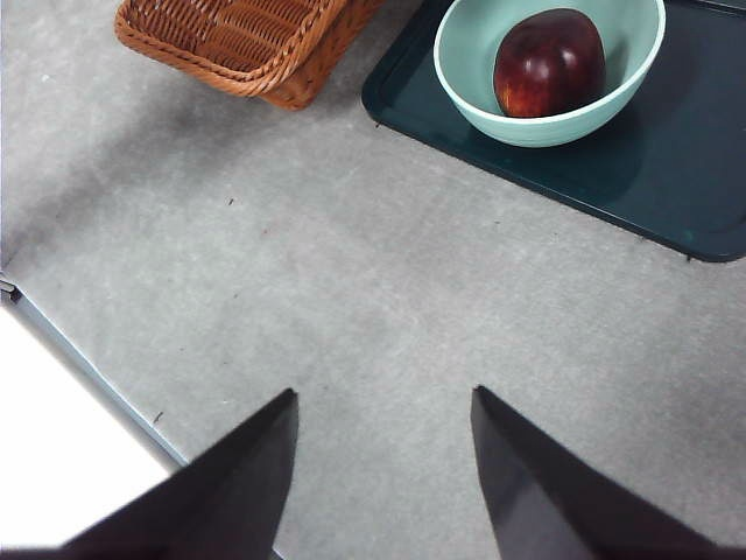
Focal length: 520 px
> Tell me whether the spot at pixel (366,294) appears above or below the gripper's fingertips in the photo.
above
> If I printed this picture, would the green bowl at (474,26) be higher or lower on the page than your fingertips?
higher
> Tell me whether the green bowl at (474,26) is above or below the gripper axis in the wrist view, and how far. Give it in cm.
up by 9.9
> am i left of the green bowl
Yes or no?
yes
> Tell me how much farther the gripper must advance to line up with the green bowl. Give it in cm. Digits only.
25.5
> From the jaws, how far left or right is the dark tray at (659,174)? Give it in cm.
right by 15.4
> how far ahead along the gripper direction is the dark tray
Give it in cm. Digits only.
19.2
